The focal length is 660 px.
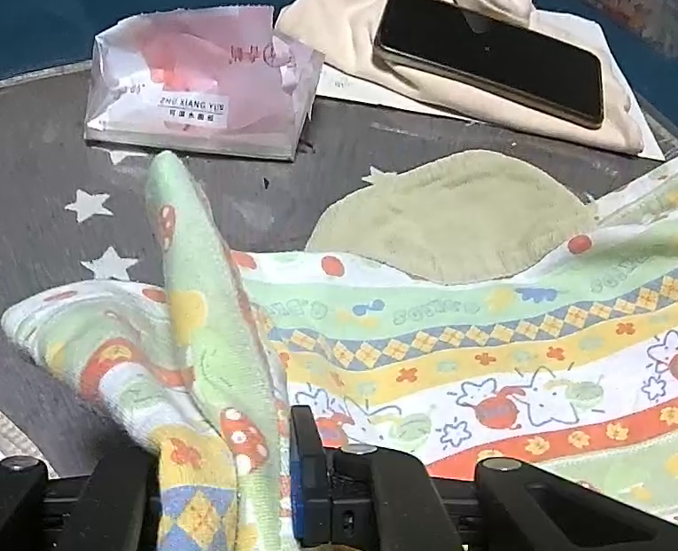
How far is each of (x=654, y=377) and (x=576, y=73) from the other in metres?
0.289

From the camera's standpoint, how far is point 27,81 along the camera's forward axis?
1.267 feet

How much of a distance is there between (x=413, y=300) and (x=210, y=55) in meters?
0.179

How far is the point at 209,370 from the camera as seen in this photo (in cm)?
13.1

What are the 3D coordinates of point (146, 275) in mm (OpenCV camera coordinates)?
(-87, 0, 289)

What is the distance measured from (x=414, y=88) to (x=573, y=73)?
0.120m

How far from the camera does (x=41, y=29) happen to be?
106.1cm

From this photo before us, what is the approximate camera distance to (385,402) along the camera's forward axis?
20.3 centimetres

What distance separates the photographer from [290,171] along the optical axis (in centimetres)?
35.1

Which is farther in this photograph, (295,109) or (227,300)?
(295,109)

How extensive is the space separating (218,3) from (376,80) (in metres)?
0.902

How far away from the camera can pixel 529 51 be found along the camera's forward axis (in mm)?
428

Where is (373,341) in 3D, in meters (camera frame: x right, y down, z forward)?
(0.012, 0.022, 0.219)

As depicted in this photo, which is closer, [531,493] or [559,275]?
[531,493]

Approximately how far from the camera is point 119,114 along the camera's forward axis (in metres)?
0.335

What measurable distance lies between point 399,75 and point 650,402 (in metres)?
0.283

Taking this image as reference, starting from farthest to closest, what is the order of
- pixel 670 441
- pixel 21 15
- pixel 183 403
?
pixel 21 15 → pixel 670 441 → pixel 183 403

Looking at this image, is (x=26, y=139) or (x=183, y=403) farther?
(x=26, y=139)

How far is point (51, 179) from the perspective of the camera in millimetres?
324

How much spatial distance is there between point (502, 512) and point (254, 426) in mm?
56

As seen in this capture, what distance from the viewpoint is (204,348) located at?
134 millimetres

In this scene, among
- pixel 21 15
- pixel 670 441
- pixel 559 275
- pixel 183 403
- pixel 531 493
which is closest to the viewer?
pixel 531 493

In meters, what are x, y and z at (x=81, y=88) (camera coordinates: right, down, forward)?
(-0.163, -0.120, 0.385)
